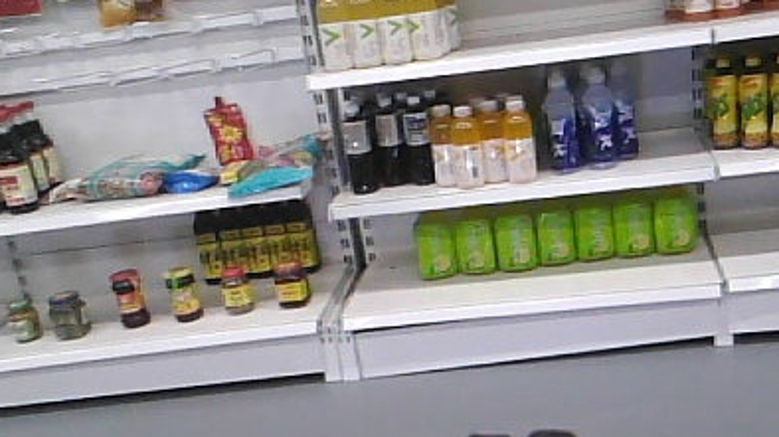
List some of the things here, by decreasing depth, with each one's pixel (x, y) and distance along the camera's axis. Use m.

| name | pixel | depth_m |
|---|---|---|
| hanging snack bag | [228, 127] | 2.460 |
| small glass jar | [24, 321] | 2.413 |
| white store shelf | [390, 291] | 2.401 |
| small glass jar | [291, 281] | 2.387 |
| small glass jar | [238, 295] | 2.386 |
| small glass jar | [186, 305] | 2.385 |
| small glass jar | [127, 283] | 2.362 |
| small glass jar | [68, 315] | 2.361 |
| white store shelf | [677, 157] | 2.284 |

